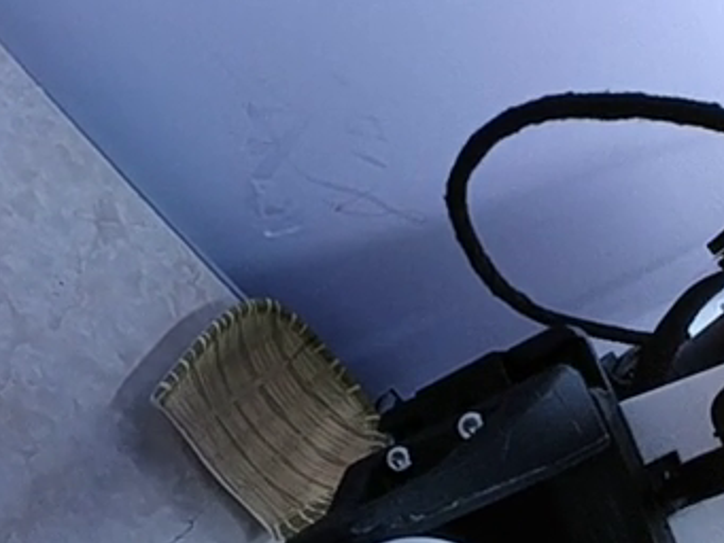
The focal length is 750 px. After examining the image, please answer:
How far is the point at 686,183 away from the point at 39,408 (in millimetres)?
552

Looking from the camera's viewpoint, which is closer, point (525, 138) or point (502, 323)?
point (525, 138)

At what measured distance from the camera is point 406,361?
73.9 cm

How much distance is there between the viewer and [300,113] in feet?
2.22

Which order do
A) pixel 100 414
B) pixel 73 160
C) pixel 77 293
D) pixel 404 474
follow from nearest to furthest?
1. pixel 404 474
2. pixel 100 414
3. pixel 77 293
4. pixel 73 160

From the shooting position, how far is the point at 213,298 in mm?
620

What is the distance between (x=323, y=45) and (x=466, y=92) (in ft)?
0.44

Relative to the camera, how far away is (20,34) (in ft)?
2.29

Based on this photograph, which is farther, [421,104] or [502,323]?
[502,323]

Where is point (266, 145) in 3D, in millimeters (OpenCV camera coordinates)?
(-89, -118, 692)

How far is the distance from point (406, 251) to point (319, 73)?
0.18 m

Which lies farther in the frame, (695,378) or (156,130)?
(156,130)

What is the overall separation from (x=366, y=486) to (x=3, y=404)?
294 mm

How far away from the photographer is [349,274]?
2.363 feet

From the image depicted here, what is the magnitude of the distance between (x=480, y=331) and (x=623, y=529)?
55.9 cm

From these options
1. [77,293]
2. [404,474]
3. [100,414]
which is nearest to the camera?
[404,474]

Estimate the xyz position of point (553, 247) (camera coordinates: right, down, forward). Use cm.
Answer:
(17.5, -2.2, 67.2)

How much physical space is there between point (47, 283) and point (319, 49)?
12.76 inches

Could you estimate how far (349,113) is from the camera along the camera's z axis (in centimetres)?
66.9

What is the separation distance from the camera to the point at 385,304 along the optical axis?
723 mm

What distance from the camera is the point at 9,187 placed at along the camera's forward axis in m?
0.51

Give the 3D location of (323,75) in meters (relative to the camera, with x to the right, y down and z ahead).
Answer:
(-0.033, -0.177, 0.661)

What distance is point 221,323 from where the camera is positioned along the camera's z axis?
0.54 metres
